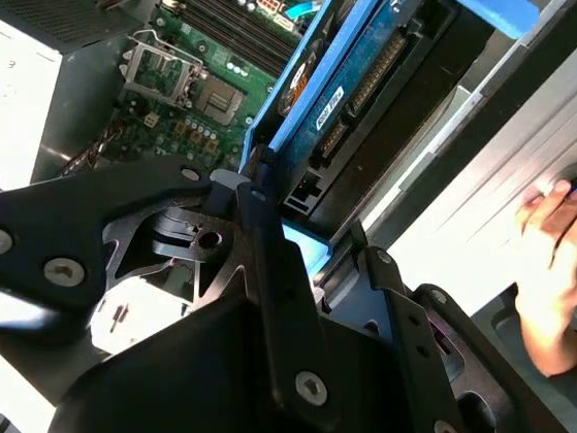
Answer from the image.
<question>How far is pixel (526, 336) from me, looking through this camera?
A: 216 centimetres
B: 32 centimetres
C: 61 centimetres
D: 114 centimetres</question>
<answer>C: 61 centimetres</answer>
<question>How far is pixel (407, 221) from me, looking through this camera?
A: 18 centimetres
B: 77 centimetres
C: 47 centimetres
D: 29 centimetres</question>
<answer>D: 29 centimetres</answer>
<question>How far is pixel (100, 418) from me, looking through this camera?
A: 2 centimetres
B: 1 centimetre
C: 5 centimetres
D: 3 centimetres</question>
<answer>C: 5 centimetres</answer>
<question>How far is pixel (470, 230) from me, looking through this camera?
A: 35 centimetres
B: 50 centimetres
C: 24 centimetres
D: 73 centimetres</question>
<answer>B: 50 centimetres</answer>
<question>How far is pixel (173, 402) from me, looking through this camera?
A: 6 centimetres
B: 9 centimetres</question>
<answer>A: 6 centimetres</answer>
